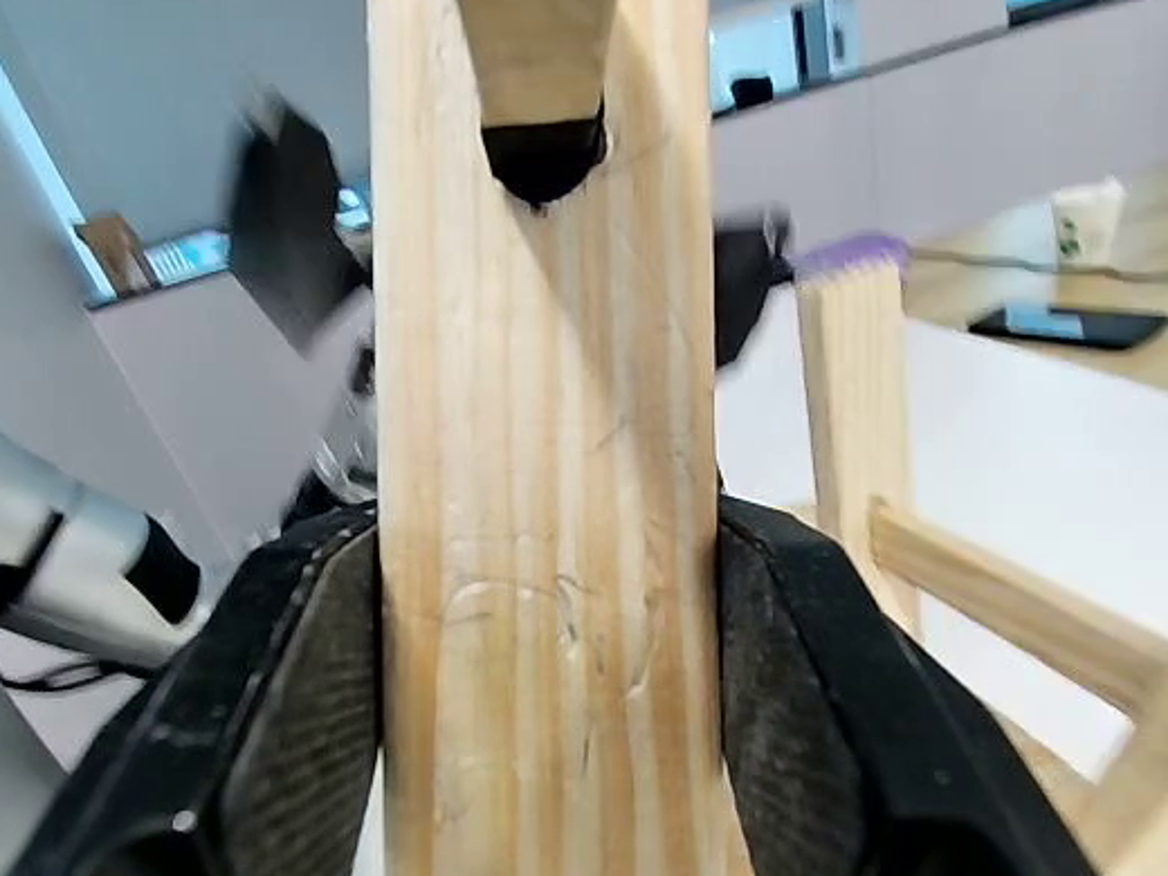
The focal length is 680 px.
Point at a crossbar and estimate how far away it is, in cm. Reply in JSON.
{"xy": [1016, 607], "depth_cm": 22.3}
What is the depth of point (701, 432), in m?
0.084
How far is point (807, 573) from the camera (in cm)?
7.2
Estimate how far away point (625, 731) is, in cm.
8.4
